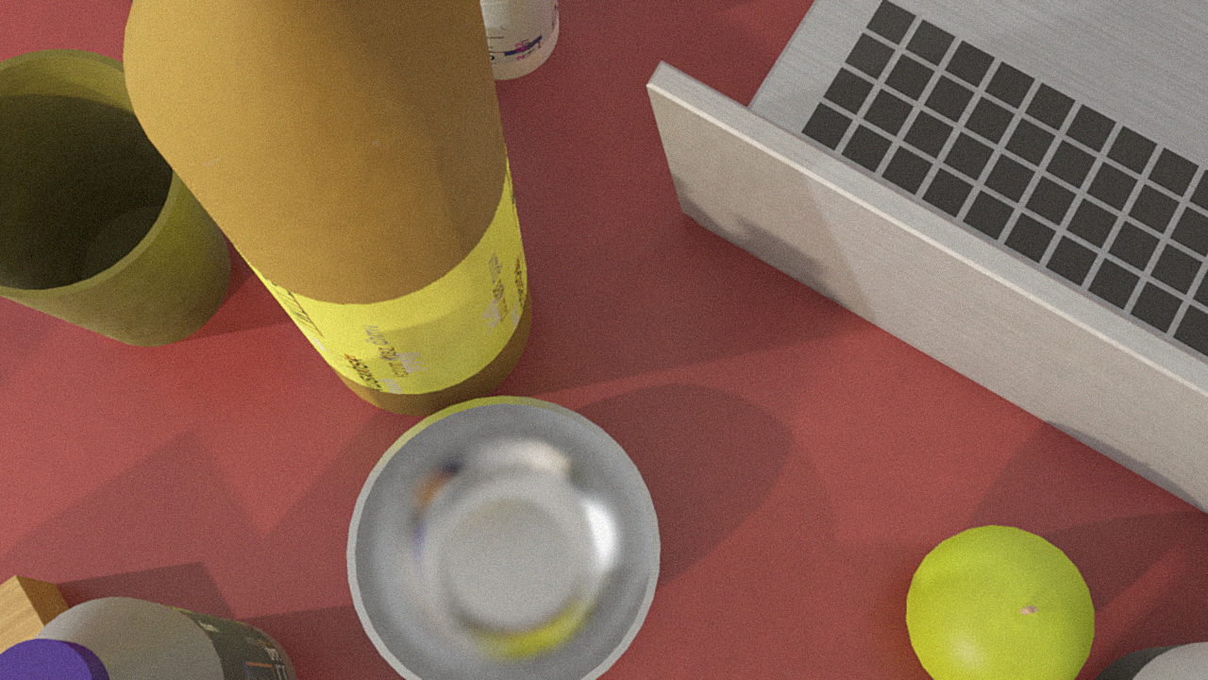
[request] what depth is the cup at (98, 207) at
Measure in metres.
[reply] 0.541
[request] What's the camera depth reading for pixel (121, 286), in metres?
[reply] 0.448
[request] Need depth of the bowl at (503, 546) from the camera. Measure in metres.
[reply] 0.518
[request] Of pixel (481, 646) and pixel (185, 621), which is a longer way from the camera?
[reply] pixel (481, 646)
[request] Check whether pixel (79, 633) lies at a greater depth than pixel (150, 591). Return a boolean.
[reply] False
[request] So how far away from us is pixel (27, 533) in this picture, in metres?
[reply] 0.522
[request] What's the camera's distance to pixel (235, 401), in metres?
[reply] 0.537
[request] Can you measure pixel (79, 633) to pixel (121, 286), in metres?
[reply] 0.128
